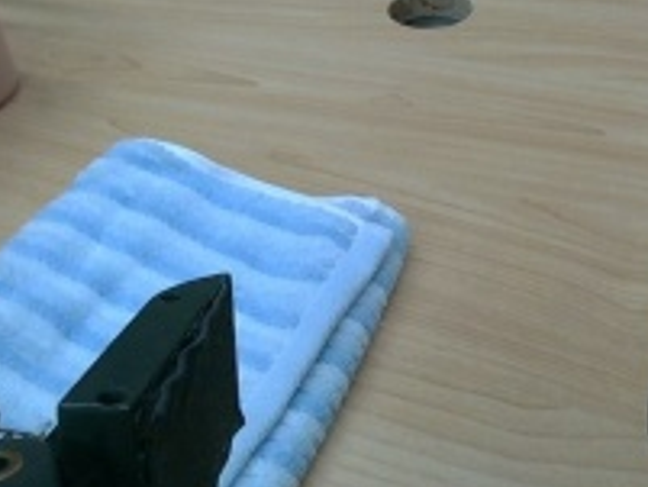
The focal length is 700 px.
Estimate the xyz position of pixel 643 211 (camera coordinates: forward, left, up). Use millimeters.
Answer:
(271, -128, 13)

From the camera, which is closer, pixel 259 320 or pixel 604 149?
pixel 259 320

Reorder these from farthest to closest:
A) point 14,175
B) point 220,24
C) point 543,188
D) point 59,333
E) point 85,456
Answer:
1. point 220,24
2. point 14,175
3. point 543,188
4. point 59,333
5. point 85,456

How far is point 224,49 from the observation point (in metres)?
0.402

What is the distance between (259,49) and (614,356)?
261 millimetres

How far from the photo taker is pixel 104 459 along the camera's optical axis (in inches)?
2.69

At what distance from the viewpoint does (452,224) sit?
279mm

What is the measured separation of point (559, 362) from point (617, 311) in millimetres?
32

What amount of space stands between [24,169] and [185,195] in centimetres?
10.9

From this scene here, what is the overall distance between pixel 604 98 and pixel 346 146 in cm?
12.7

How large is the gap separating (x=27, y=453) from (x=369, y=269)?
0.583 feet

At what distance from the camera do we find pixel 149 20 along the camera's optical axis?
437mm

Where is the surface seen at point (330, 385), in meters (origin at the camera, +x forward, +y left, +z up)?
(0.216, -0.003, -0.044)

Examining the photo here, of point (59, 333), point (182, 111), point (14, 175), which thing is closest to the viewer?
point (59, 333)

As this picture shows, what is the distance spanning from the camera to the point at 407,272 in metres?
0.262

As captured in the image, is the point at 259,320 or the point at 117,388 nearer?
the point at 117,388

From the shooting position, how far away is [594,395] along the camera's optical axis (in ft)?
0.702

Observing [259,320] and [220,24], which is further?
[220,24]

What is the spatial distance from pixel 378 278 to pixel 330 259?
1.8 cm

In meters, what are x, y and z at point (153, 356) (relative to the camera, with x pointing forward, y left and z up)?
(0.077, 0.018, -0.012)

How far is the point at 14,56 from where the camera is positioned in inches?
16.64

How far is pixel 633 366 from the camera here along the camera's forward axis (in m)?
0.220

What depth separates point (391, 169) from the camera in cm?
30.8
